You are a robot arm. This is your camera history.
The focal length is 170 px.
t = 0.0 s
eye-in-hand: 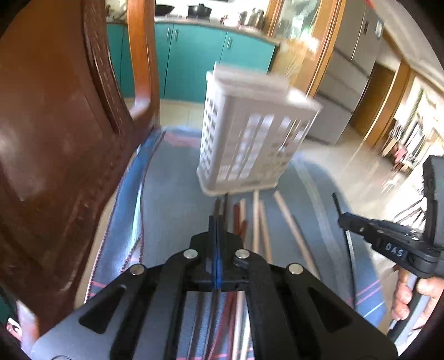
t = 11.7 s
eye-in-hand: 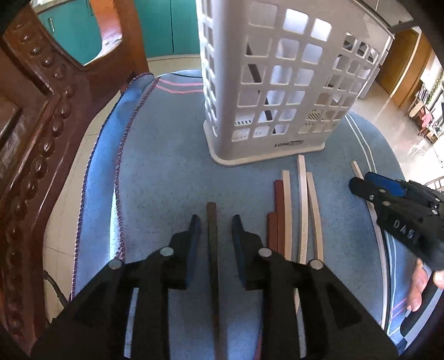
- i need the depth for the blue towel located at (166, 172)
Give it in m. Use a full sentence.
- The distance between the camera and the blue towel located at (166, 172) comes out to 0.133 m.
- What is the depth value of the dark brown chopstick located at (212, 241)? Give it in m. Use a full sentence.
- The distance between the lens and the dark brown chopstick located at (212, 241) is 0.110 m.
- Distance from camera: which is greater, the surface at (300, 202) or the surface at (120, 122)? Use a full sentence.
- Of the surface at (300, 202) and the surface at (120, 122), the one sitting further away is the surface at (120, 122).
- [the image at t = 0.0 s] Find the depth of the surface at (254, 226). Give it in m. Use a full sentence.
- The range from the camera to the surface at (254, 226) is 0.211 m.
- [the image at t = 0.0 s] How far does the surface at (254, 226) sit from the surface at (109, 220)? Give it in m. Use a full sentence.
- A straight line from the surface at (109, 220) to the surface at (254, 226) would be 0.180 m long.
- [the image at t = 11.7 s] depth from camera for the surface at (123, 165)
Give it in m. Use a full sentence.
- The surface at (123, 165) sits 0.130 m from the camera.
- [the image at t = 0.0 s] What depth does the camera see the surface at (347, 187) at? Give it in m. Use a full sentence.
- From the lens, the surface at (347, 187) is about 1.167 m away.
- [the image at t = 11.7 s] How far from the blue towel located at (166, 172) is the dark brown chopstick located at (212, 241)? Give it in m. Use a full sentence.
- The dark brown chopstick located at (212, 241) and the blue towel located at (166, 172) sit about 0.065 m from each other.
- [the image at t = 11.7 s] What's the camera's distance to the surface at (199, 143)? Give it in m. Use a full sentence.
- The range from the camera to the surface at (199, 143) is 0.148 m.
